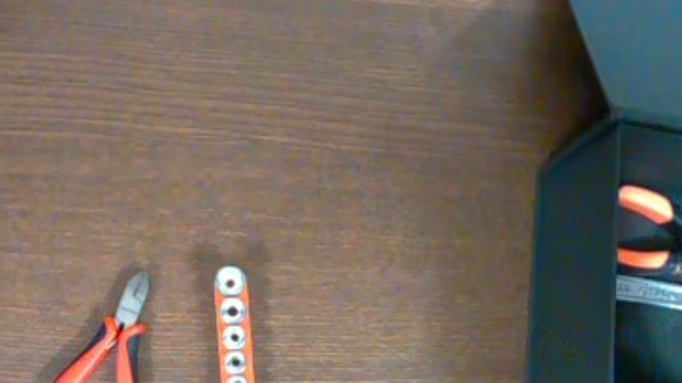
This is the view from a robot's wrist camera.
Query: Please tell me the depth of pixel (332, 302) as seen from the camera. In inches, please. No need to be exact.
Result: 14 in
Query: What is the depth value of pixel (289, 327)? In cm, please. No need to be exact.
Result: 34 cm
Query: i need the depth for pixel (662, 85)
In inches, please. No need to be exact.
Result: 13 in
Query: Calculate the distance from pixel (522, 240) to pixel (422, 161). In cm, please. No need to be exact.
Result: 8 cm
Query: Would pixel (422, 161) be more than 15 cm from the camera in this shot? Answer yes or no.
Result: Yes
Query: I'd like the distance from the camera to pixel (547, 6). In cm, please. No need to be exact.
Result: 43 cm
